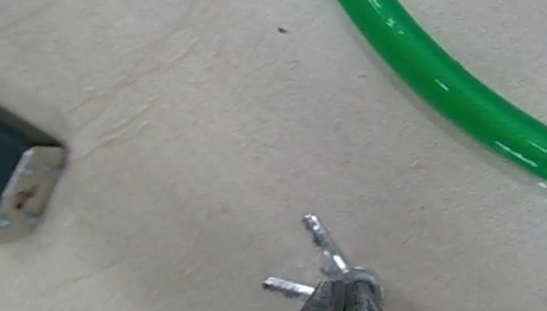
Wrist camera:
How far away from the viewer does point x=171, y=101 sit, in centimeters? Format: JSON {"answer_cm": 17.9}
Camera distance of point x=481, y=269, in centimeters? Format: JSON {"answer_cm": 15.5}
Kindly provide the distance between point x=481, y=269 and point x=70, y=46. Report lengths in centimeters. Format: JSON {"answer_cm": 13.3}
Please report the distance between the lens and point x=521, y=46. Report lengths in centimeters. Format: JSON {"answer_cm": 15.0}
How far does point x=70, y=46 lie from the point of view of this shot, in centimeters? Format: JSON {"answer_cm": 18.7}
